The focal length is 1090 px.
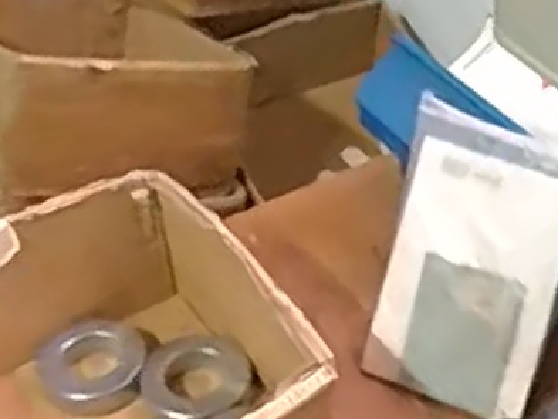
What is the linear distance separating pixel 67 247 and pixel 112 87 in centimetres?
21.6

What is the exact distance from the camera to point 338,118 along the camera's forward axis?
1.743m

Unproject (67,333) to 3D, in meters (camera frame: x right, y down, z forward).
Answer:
(-0.213, 0.127, 1.143)

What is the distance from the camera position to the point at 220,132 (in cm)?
131.4

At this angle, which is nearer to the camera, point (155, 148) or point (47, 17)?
point (155, 148)

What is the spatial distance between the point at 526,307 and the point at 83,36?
0.811m

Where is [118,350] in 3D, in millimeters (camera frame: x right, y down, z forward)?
(-161, 143, 1127)

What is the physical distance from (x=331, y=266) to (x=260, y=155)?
1.445ft

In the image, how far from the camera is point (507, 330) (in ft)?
3.386

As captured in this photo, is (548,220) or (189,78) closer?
(548,220)

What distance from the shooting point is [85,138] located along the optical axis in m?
1.256

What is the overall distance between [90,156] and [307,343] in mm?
438

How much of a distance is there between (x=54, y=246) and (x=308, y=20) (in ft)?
2.116

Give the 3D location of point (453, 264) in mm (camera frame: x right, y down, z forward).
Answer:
(171, 54, 1057)

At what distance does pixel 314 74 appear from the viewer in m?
1.678

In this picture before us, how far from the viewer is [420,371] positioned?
1078 mm

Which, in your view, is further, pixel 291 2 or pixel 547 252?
pixel 291 2

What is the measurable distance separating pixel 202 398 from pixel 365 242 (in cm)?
36.0

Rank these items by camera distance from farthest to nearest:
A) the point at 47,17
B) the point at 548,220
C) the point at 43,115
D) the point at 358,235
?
the point at 47,17 → the point at 358,235 → the point at 43,115 → the point at 548,220

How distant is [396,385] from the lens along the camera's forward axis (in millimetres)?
1097

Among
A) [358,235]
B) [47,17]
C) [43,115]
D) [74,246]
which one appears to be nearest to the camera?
[74,246]

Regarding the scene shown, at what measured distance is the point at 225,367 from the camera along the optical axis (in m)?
1.091

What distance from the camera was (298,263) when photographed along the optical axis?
1367 millimetres
